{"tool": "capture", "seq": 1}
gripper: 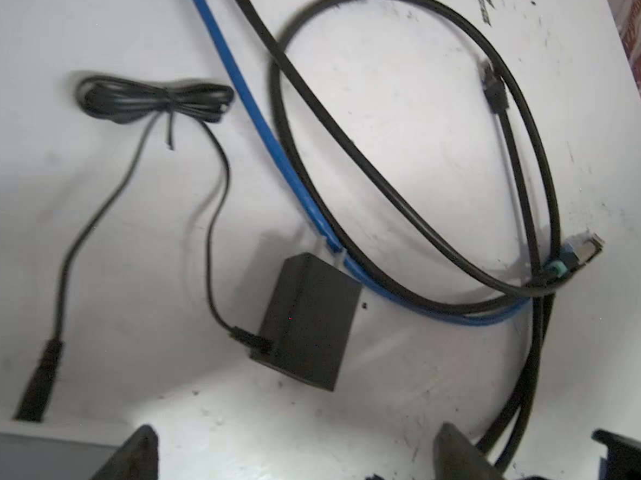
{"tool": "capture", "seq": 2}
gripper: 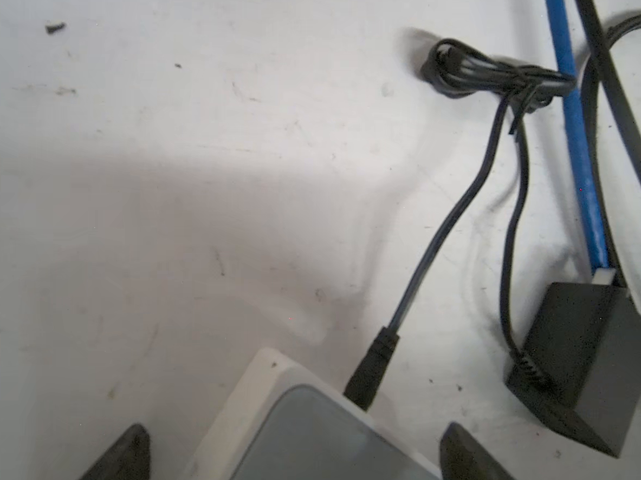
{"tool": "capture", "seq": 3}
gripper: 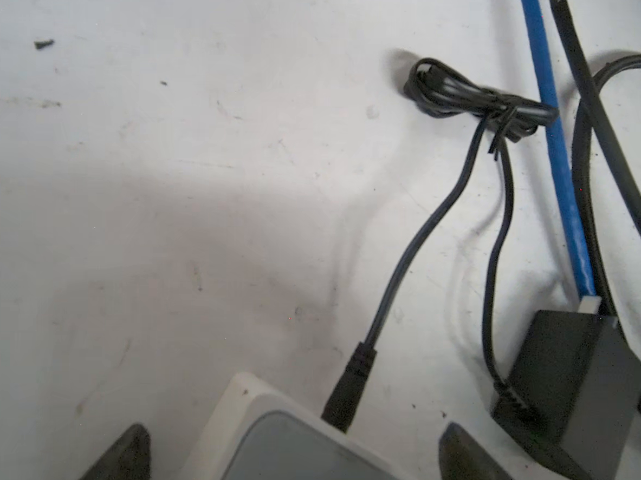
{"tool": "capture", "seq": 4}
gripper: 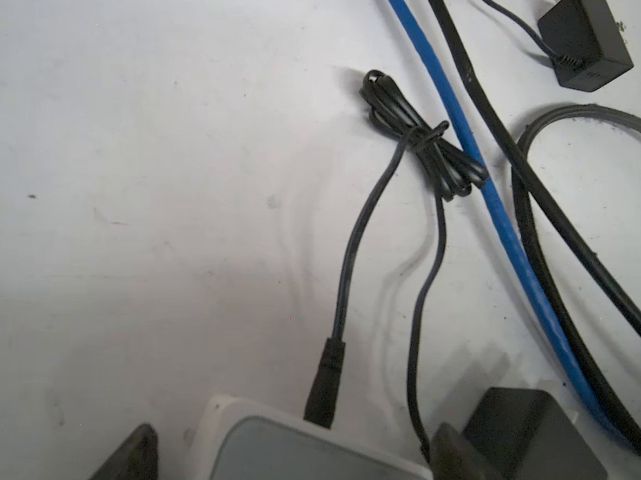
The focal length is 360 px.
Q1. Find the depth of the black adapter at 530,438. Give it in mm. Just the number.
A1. 124

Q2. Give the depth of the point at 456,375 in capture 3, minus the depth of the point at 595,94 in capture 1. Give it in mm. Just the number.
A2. -277

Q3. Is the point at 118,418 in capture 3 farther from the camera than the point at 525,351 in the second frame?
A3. No.

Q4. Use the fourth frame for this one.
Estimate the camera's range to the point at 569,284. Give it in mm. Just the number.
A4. 188

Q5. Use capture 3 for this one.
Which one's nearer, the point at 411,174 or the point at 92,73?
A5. point at 92,73

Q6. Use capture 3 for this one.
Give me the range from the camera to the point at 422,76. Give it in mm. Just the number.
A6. 138

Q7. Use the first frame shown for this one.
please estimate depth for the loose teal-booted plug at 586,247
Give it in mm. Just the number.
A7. 316

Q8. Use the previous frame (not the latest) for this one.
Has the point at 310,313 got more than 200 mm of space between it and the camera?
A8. No.

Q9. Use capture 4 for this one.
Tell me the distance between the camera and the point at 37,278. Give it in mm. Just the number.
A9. 92

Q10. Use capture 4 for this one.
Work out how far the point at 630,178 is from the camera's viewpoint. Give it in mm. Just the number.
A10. 246

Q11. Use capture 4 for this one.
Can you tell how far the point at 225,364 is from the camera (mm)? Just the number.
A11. 109

